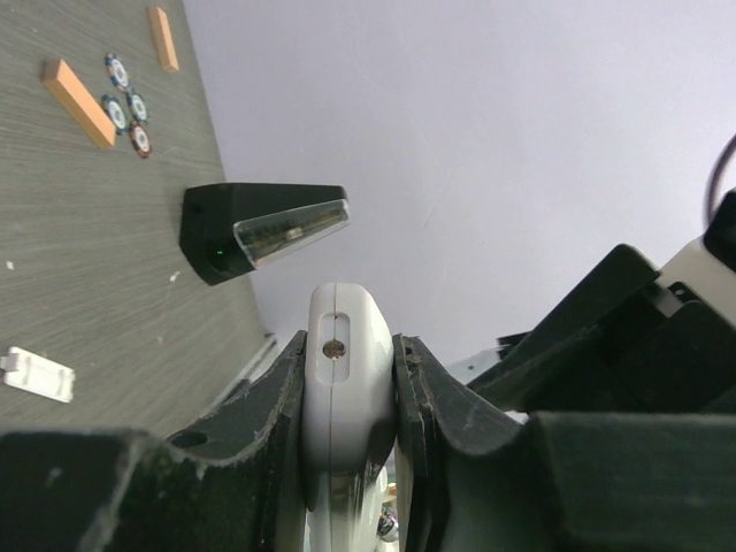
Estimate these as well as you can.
| depth to the spot at (4, 388) | 291 mm. |
| lens-to-spot at (412, 92) distance | 825 mm. |
| the spot at (566, 170) depth | 837 mm. |
